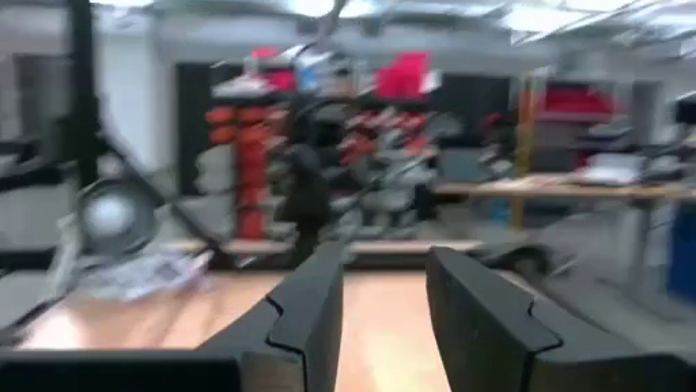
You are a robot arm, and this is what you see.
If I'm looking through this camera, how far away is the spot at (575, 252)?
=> 380.0 centimetres
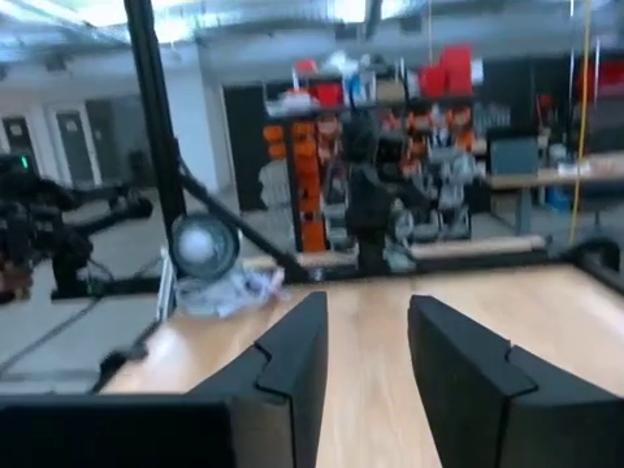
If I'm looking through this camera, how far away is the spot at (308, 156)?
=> 281.7 centimetres
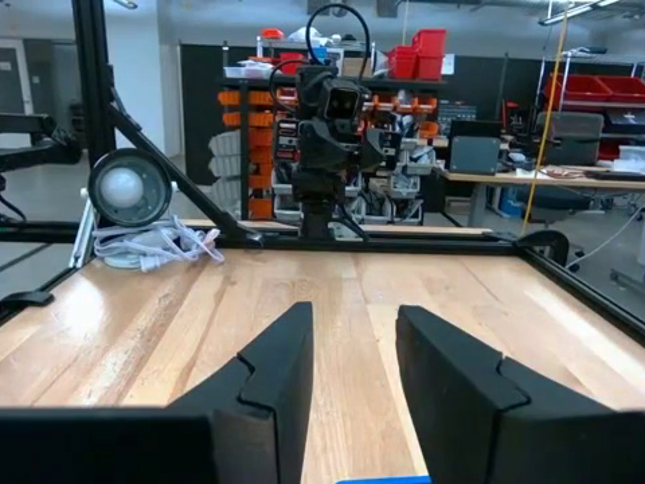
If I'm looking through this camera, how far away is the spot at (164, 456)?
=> 3.5 centimetres
